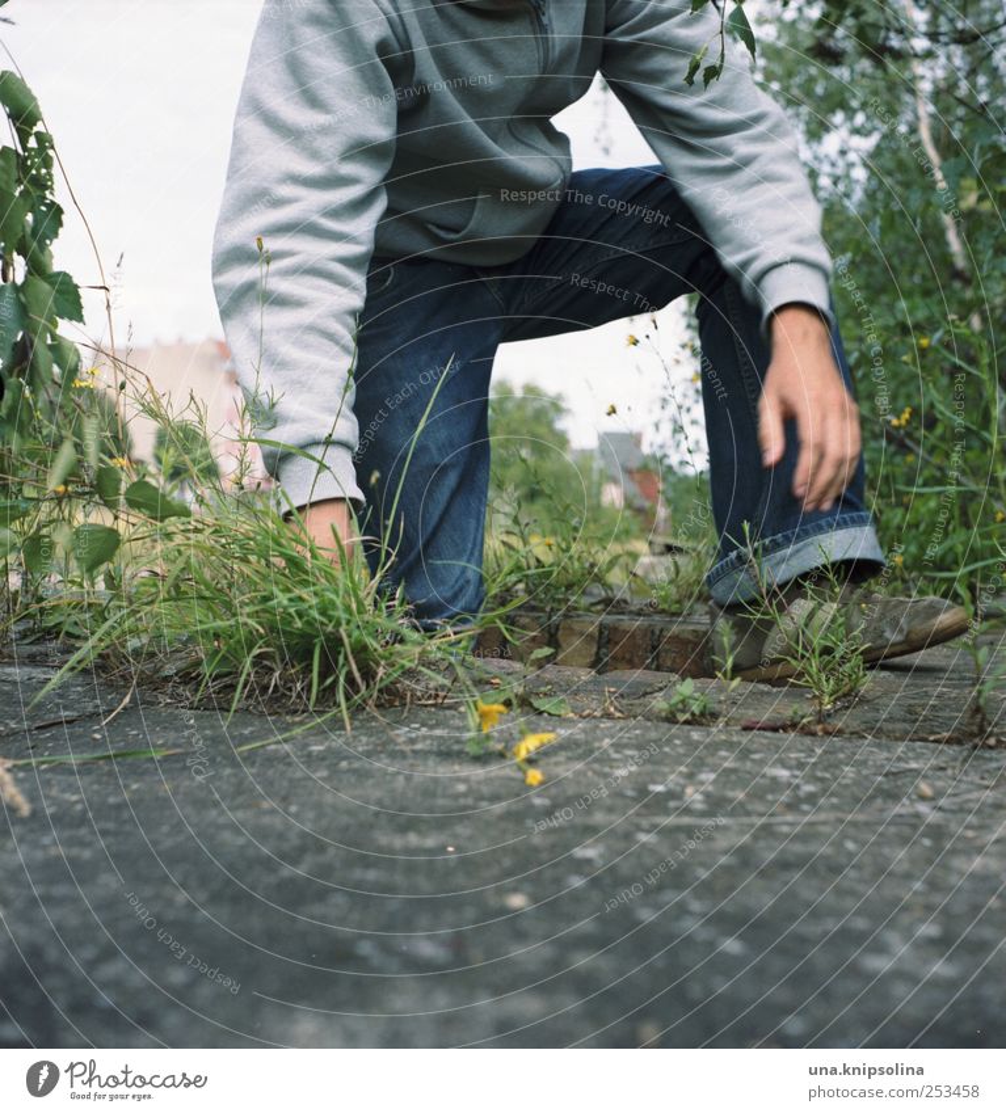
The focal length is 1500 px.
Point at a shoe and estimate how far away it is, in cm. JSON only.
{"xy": [811, 618], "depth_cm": 143.3}
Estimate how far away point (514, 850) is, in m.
0.982
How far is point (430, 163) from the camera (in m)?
1.688
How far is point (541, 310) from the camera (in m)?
1.830
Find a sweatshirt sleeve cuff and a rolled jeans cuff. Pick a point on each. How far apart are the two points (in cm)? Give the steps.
Sweatshirt sleeve cuff: at (320, 476), depth ≈ 135.3 cm
Rolled jeans cuff: at (795, 557), depth ≈ 149.5 cm
Difference across the image ≈ 46.0 cm
Depth difference = 149.5 − 135.3 = 14.2 cm
Total distance = √(difference across the image² + depth difference²) = √(46.0² + 14.2²) = 48.1 cm
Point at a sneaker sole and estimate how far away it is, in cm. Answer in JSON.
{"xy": [879, 652], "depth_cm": 147.8}
